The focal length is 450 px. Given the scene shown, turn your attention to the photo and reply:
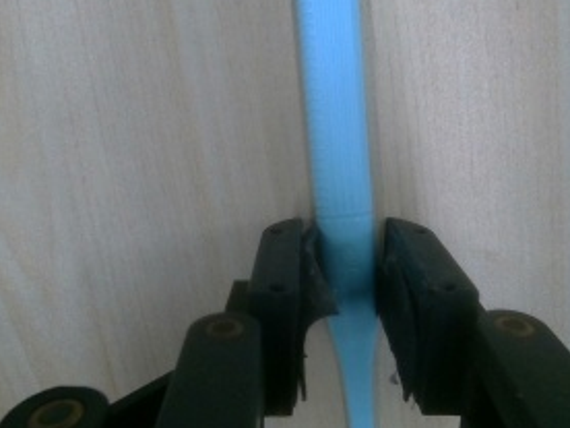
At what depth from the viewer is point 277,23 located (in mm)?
99

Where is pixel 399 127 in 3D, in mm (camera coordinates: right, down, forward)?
(27, -20, 103)

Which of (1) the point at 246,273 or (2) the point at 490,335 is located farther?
(1) the point at 246,273

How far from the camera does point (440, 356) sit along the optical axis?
6.7cm

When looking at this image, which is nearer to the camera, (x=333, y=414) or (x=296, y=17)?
(x=296, y=17)

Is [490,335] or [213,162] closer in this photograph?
[490,335]

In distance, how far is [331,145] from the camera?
9.1cm

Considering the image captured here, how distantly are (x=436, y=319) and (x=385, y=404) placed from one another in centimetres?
6.8

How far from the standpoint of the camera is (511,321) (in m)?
0.063

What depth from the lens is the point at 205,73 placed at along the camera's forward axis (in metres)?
0.103

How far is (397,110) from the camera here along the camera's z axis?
0.102 meters

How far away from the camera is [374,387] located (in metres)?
0.118

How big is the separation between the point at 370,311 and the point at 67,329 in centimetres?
8.2

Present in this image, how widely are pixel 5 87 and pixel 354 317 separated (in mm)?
96

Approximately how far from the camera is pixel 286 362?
0.068 metres

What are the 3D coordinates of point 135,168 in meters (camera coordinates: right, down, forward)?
(-0.036, -0.011, 0.110)

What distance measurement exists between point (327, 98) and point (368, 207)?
0.024 metres

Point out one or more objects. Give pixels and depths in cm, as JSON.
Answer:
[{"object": "blue stick", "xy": [341, 133], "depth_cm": 9.1}]
